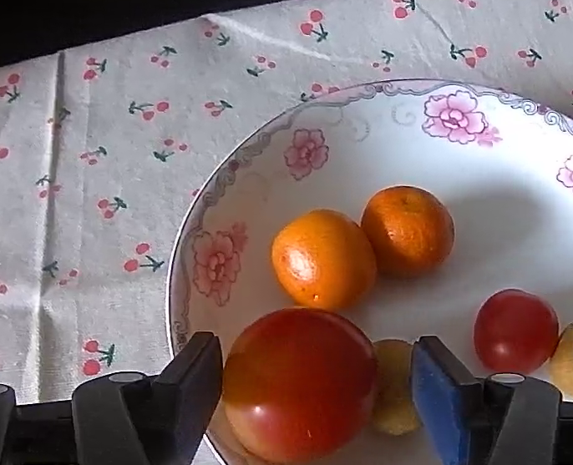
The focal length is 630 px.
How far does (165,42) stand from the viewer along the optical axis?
30.2 centimetres

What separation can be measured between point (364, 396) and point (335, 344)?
1.5 centimetres

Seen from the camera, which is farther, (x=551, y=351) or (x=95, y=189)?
(x=95, y=189)

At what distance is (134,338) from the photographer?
8.59 inches

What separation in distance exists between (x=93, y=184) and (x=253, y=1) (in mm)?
159

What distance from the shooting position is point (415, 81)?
0.241 m

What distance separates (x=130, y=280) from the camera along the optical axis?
23.2cm

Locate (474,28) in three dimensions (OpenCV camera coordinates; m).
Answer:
(0.096, -0.104, 0.297)

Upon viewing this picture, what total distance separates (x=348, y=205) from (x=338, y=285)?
0.160ft

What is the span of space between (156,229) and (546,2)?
0.230 m

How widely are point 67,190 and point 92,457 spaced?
19.6 cm

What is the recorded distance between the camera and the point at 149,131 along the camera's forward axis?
275 mm

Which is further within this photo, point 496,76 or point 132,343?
point 496,76

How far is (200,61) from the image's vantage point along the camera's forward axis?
29.9 centimetres

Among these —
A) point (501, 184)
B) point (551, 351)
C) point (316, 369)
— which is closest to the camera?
point (316, 369)

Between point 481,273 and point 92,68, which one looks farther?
point 92,68

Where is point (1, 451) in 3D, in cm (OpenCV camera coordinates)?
(-4.0, 3.1, 7.8)

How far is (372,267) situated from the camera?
20.5cm

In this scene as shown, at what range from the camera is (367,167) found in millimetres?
244

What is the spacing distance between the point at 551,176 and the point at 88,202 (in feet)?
0.624

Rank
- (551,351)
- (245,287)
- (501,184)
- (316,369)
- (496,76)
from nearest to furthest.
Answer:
(316,369)
(551,351)
(245,287)
(501,184)
(496,76)

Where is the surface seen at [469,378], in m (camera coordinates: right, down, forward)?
(0.035, 0.028, 0.115)

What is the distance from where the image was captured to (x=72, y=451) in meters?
0.093
